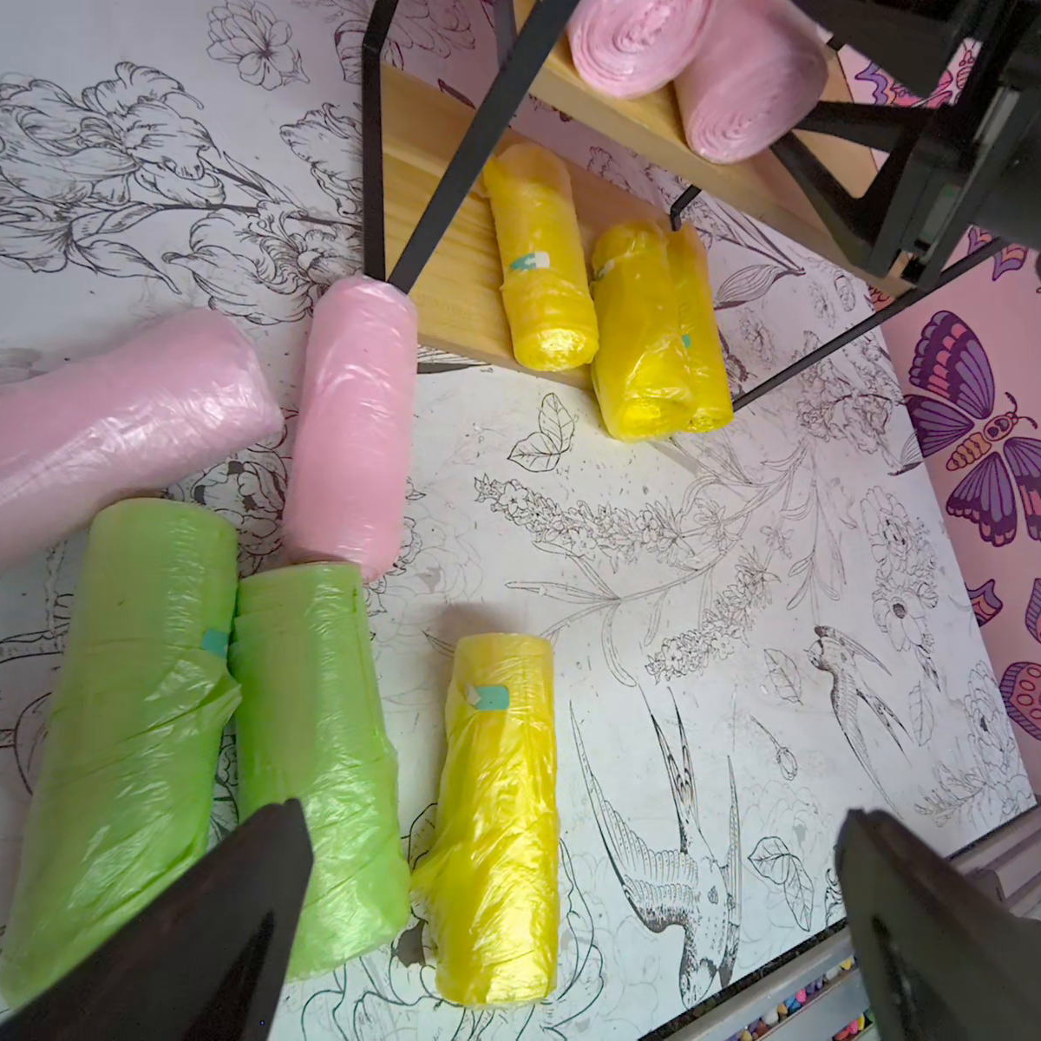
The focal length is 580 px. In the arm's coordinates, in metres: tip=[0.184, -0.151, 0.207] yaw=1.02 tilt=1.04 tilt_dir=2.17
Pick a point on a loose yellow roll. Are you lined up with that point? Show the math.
Loose yellow roll: at (494, 812)
Where the gripper would land if lowered straight down: (331, 822)
Gap right in the picture ≈ 0.068 m
Gap up in the picture ≈ 0.002 m
Picture right, in the arm's axes = (cos(yaw), sin(yaw)) = (cos(1.02), sin(1.02)) = (0.523, 0.852)
Picture up, in the arm's axes = (-sin(yaw), cos(yaw)) = (-0.852, 0.523)
Move = gap right × picture right + gap up × picture up = 0.068 × (0.523, 0.852) + 0.002 × (-0.852, 0.523) = (0.034, 0.059) m
Goal = tip + move = (0.184, -0.151) + (0.034, 0.059) = (0.218, -0.092) m
Distance to move = √(0.034² + 0.059²) = 0.068 m
Lined up (within 0.02 m)? 0.068 ≥ 0.02, so no
